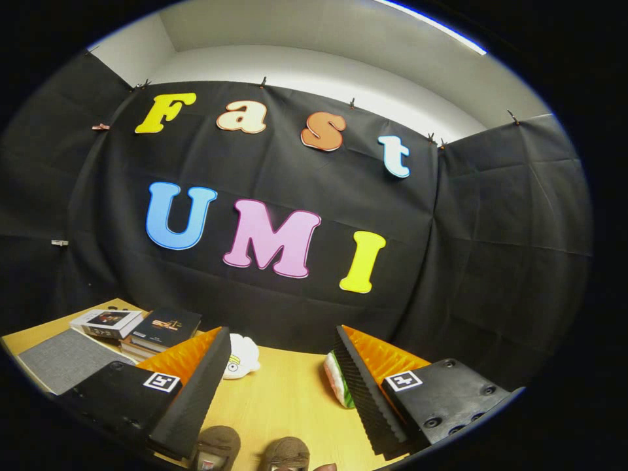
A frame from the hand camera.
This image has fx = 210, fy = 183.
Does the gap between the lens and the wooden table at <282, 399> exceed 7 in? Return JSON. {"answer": true}
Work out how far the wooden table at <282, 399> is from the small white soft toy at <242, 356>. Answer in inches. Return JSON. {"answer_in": 7.6}
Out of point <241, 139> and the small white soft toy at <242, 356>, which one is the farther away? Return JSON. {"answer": "point <241, 139>"}
